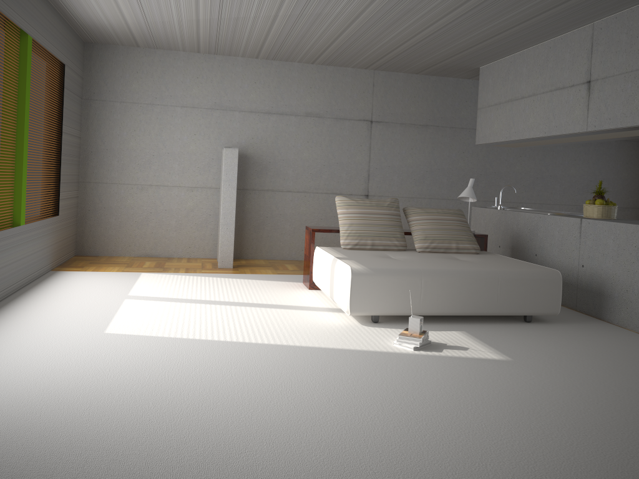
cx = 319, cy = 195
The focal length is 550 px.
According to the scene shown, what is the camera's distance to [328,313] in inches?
210

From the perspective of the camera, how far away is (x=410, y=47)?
7.42 meters

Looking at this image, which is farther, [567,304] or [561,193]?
[561,193]

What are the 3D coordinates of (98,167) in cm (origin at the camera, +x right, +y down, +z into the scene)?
(-327, -41, 818)

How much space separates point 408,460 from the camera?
2533 mm

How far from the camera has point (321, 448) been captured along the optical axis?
2.61m

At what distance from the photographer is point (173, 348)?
401 centimetres

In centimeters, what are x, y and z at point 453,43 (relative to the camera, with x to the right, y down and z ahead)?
(173, -196, 714)

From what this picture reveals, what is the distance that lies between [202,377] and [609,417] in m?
2.41

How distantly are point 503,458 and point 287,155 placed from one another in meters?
6.59

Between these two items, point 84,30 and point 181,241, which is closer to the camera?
point 84,30

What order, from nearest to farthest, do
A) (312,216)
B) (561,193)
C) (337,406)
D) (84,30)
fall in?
(337,406) < (84,30) < (312,216) < (561,193)

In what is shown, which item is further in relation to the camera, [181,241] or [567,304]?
[181,241]

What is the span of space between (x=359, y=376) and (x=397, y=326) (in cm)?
142

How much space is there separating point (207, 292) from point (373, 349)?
7.89 ft

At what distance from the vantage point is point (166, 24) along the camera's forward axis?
6927mm

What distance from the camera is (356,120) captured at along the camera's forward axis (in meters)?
8.98

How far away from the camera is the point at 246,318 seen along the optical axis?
4.98m

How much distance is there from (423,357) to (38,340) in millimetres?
2831

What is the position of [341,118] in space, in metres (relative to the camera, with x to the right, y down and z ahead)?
(0.35, -1.24, 8.92)

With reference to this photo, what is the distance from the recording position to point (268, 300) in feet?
18.9

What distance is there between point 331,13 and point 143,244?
4.51 m

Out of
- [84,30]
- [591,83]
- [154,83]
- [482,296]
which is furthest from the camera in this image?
[154,83]
